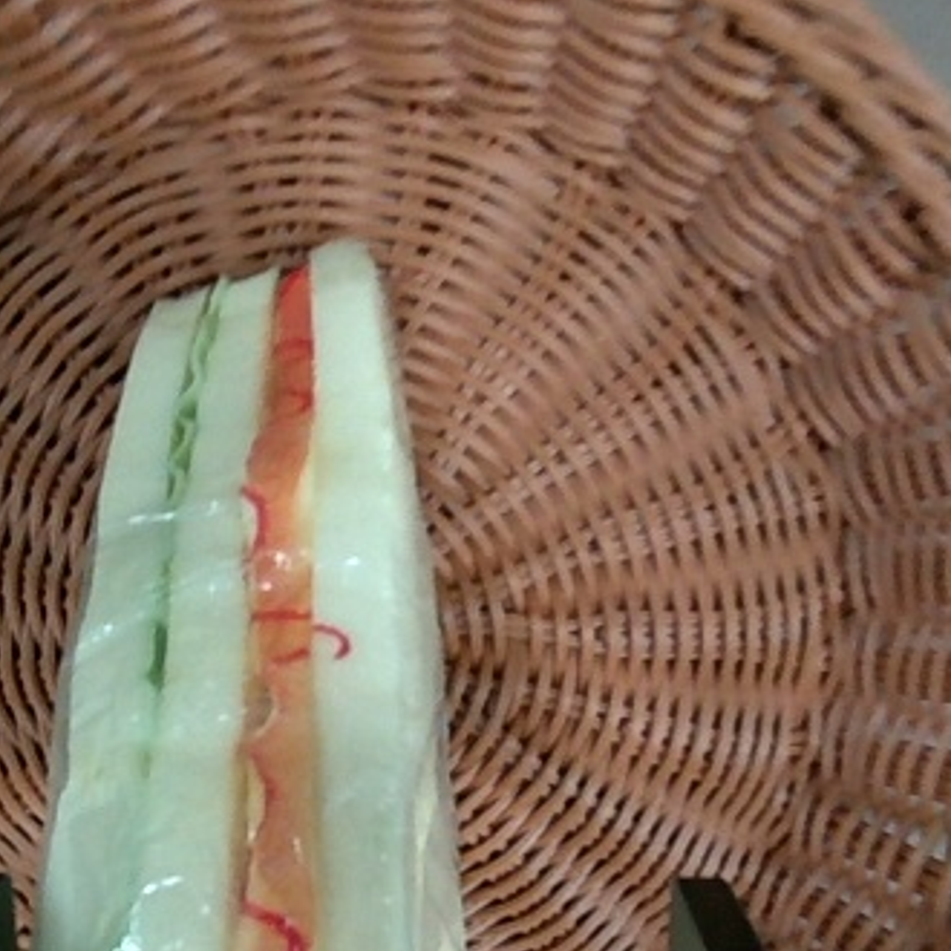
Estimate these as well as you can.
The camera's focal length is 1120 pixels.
How far is the basket located at column 802, row 551 beyond where the jaws currently end, along the gripper axis (cm)?
7.6 centimetres
How far left or right should I steer the arm to line up with the basket located at column 802, row 551 (cm)?
8.9 centimetres right
Say whether the sandwich located at column 260, row 736 is left of the gripper.
yes
Point the gripper at the basket located at column 802, row 551: going by the camera picture, up or down?
up
